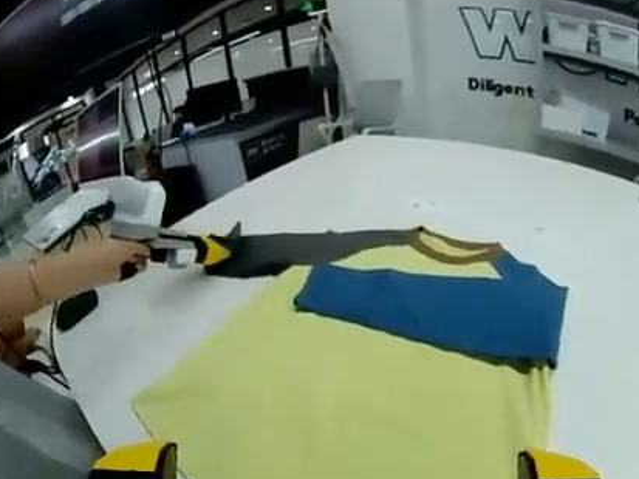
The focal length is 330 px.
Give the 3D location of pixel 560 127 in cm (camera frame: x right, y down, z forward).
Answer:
(141.4, -76.8, 151.2)

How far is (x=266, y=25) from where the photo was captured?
11.157 ft

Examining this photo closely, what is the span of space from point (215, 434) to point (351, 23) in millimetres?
2781

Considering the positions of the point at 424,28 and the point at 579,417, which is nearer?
the point at 579,417

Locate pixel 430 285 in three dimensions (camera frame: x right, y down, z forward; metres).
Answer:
(0.130, 0.051, 0.364)

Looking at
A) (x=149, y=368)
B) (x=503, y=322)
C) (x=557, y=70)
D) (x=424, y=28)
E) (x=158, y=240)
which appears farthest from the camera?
(x=424, y=28)

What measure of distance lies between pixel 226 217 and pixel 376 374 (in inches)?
19.91

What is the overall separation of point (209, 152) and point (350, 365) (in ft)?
7.716

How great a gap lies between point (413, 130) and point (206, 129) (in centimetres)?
173.9

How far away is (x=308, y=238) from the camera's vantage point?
516 mm

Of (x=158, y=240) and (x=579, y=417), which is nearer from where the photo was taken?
(x=579, y=417)

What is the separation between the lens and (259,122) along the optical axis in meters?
2.385

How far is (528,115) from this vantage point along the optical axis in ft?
6.703

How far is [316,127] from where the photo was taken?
8.459 ft

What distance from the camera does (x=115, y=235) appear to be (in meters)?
0.353

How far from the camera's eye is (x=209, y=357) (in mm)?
320

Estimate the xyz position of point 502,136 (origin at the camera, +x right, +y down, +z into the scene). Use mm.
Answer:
(1413, -889, 2243)

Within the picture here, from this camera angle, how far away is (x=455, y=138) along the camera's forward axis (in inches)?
97.79

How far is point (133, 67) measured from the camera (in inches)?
191.13

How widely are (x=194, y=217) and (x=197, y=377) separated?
0.495 metres

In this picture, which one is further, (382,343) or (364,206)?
(364,206)

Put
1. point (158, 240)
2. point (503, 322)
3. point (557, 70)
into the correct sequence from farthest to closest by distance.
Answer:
point (557, 70) → point (158, 240) → point (503, 322)

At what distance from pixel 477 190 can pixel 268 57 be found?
12.510 feet
